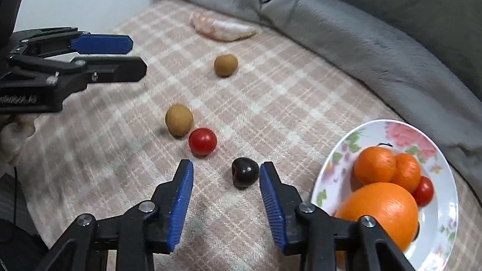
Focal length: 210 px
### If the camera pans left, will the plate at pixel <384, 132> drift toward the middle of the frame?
no

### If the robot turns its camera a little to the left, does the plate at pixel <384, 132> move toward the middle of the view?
no

